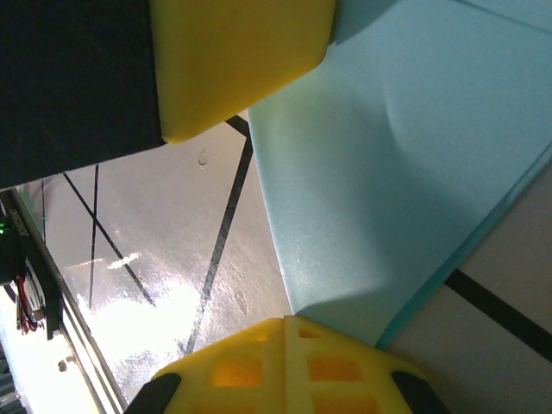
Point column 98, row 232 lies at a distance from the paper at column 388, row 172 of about 17.6cm.
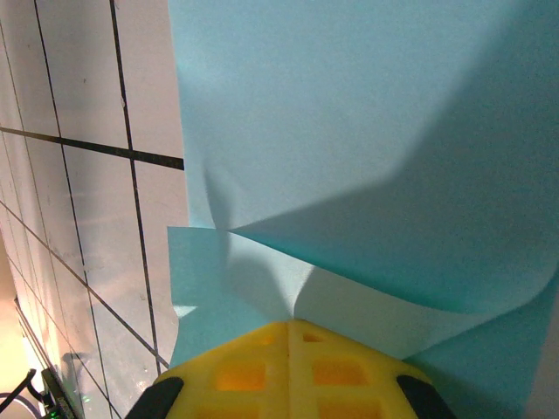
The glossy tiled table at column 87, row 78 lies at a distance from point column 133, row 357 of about 15.3cm.
